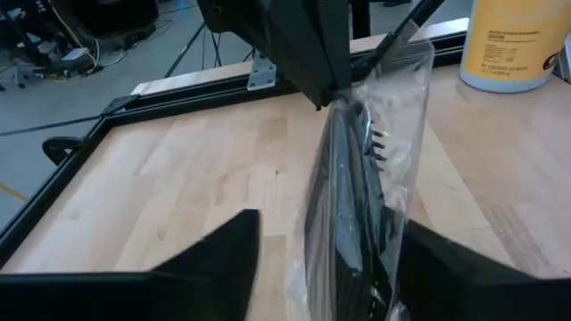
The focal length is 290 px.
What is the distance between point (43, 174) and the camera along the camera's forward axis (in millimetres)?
2056

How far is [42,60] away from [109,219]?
4445 millimetres

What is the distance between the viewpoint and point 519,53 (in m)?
0.343

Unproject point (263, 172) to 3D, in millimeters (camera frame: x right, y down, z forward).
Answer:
(-31, 12, 367)

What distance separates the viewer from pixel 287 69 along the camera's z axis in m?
0.108

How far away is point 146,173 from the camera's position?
0.418m

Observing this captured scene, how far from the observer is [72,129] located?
248.1 centimetres

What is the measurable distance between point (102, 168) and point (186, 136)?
0.454 feet

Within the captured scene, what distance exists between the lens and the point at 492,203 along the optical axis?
0.268 meters

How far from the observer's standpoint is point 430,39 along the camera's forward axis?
49.3cm

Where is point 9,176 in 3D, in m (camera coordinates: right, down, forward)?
(-2.068, 0.101, 2.126)

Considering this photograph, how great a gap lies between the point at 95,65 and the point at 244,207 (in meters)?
4.179

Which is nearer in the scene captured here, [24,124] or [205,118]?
[205,118]

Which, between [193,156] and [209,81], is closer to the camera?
[193,156]

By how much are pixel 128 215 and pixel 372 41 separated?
51.1 cm

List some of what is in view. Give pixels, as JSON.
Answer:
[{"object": "clear plastic packet", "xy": [358, 178]}]

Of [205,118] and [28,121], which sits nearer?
[205,118]

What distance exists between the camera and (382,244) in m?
0.082
